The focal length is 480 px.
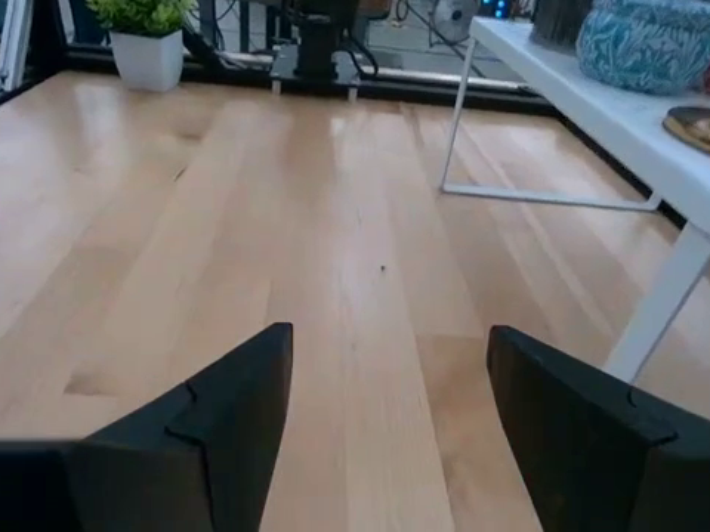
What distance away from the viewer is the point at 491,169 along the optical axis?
52.9 centimetres

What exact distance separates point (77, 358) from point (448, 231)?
0.285m

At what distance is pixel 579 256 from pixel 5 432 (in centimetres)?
39.8

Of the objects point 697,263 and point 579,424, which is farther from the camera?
point 697,263

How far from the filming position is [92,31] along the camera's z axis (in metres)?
0.649

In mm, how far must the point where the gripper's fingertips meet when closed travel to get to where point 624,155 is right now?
132

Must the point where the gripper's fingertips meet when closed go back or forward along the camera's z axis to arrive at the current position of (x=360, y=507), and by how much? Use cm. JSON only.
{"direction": "forward", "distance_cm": 9.8}

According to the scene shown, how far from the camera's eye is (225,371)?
79mm

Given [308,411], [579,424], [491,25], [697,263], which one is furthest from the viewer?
[491,25]

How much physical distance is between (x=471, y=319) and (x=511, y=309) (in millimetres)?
34

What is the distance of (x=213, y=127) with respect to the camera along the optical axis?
1.761ft

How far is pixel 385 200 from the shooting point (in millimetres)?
440

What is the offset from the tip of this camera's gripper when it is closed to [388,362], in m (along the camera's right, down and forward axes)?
(0.009, 0.038, 0.168)

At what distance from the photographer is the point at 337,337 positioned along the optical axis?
0.951 ft

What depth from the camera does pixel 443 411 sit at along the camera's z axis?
253 millimetres

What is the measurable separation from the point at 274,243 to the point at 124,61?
15.29 inches

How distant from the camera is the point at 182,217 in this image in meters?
0.379

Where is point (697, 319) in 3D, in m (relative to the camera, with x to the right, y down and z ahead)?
(0.247, 0.039, 0.344)

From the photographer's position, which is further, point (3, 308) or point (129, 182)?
point (129, 182)

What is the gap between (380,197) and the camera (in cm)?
44.4

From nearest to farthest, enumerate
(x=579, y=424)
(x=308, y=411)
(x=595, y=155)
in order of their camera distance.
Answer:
(x=579, y=424) → (x=308, y=411) → (x=595, y=155)

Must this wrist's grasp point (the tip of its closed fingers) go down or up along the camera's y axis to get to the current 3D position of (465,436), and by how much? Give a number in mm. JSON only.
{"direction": "down", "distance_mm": 68}

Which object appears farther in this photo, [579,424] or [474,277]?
[474,277]

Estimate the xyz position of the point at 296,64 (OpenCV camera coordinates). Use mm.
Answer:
(-82, -283, 671)

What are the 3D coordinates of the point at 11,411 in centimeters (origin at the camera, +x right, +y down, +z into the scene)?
(-16.3, 6.9, 22.5)

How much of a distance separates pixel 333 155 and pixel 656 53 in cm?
33.2
